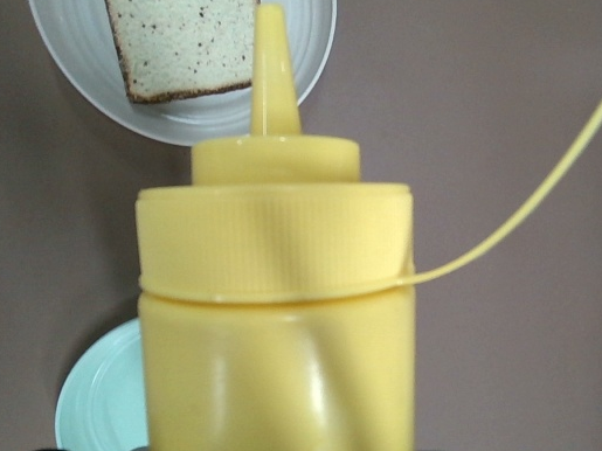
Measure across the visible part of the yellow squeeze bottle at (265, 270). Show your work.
True span ≈ 5.3 cm
Opposite edges: (141, 273), (411, 268)
Apparent span = sqrt((411 - 141)^2 + (273 - 268)^2) = 270 px
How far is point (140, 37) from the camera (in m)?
0.304
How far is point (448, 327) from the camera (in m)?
0.439
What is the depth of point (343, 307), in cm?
8.1
